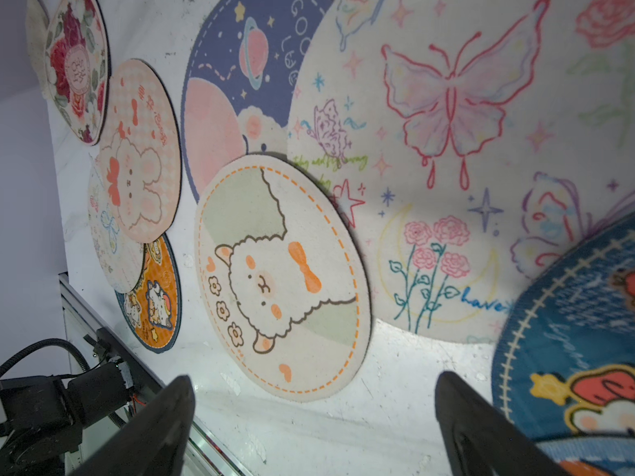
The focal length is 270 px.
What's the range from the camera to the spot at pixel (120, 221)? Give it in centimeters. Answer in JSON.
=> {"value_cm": 33.4}
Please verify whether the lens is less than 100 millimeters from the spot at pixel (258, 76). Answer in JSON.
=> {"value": false}
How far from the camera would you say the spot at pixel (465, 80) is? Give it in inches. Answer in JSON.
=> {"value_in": 4.9}
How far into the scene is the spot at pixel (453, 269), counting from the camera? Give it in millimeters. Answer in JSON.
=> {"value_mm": 142}
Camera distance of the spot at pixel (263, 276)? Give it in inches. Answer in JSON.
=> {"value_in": 8.6}
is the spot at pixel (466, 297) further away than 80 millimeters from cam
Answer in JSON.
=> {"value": true}
